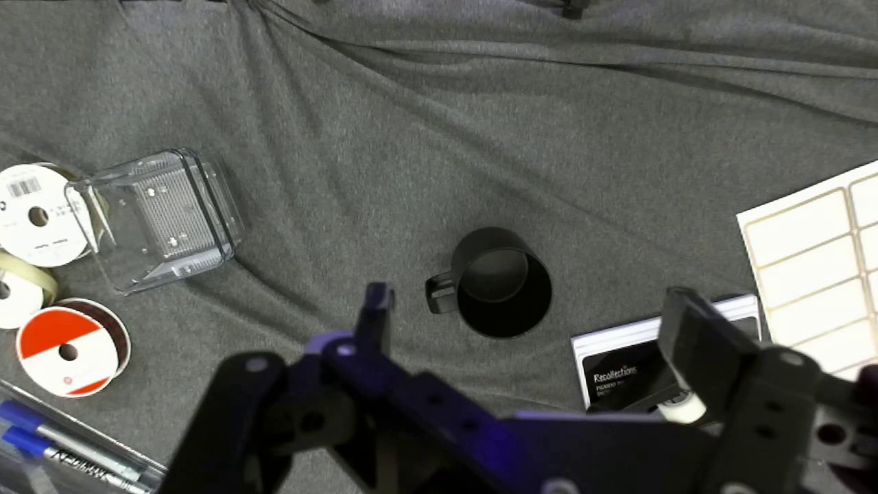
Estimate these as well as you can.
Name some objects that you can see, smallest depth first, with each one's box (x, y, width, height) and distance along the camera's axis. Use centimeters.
- clear plastic container: [68, 148, 176, 147], 42.8 cm
- ribbon spool: [0, 163, 97, 105], 49.1 cm
- black mug: [425, 227, 127, 111], 51.0 cm
- ribbon spool: [16, 298, 115, 100], 51.4 cm
- blue marker: [2, 426, 151, 68], 53.7 cm
- blue marker: [0, 401, 141, 81], 53.8 cm

